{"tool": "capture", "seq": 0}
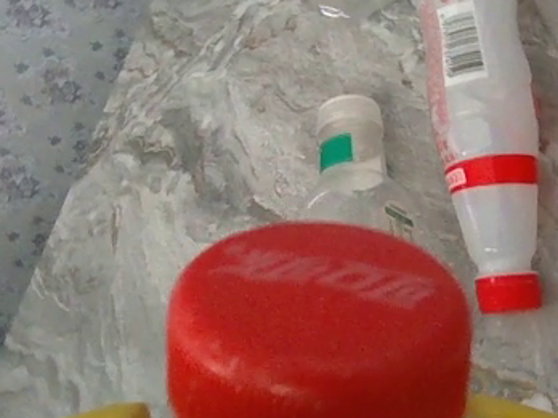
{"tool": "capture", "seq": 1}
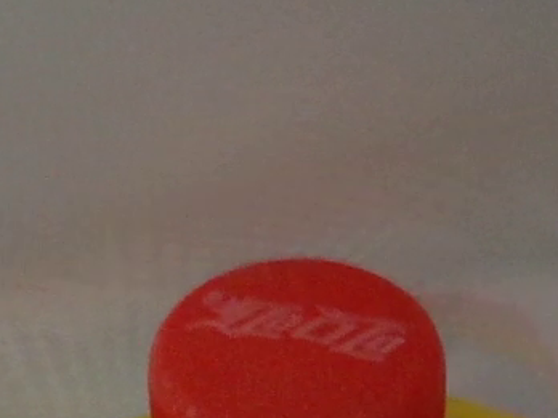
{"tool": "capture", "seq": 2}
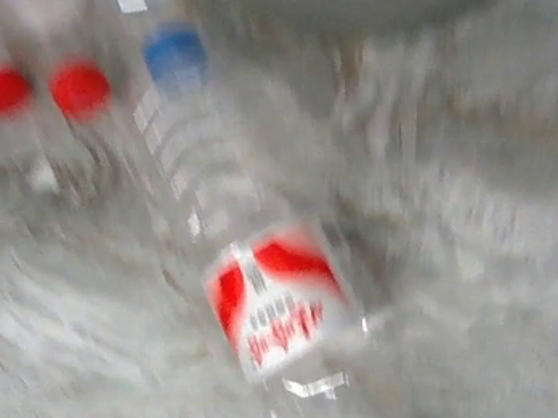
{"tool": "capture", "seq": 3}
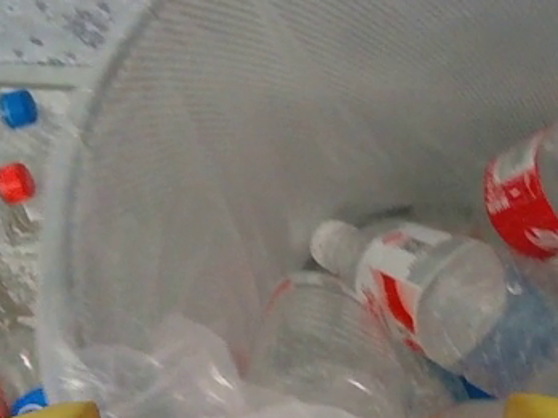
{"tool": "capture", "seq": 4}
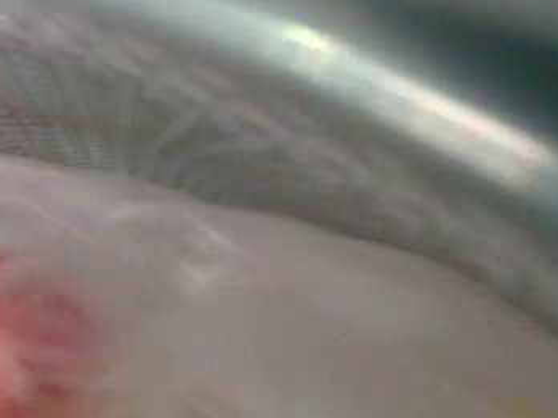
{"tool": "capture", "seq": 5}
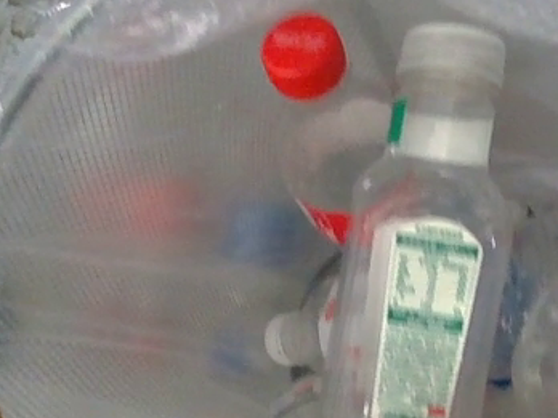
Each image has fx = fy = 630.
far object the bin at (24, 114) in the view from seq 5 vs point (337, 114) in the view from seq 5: point (337, 114) in the view from seq 5
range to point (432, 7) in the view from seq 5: 20.9 centimetres
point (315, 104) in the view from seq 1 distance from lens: 29.8 centimetres
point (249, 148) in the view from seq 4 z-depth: 33.2 centimetres
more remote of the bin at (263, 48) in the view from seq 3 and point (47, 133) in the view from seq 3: point (47, 133) in the view from seq 3
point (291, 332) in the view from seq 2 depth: 23.9 centimetres
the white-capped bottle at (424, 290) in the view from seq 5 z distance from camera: 21.5 centimetres
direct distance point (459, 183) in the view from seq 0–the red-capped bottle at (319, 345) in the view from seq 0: 26.0 centimetres
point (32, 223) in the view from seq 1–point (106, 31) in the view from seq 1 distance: 11.0 centimetres
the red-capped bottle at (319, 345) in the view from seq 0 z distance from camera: 6.5 centimetres
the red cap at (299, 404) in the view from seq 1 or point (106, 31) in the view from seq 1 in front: the red cap at (299, 404) in the view from seq 1
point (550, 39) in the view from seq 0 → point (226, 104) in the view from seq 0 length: 26.8 centimetres
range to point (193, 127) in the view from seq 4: 34.7 centimetres
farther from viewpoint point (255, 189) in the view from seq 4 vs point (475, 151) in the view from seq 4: point (255, 189) in the view from seq 4
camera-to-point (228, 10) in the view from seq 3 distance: 23.3 centimetres
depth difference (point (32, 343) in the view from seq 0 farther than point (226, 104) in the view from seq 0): 10.2 centimetres
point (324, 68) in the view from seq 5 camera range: 22.7 centimetres
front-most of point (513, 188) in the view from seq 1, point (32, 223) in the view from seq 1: point (513, 188) in the view from seq 1
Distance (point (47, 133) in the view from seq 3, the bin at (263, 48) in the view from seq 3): 34.2 centimetres
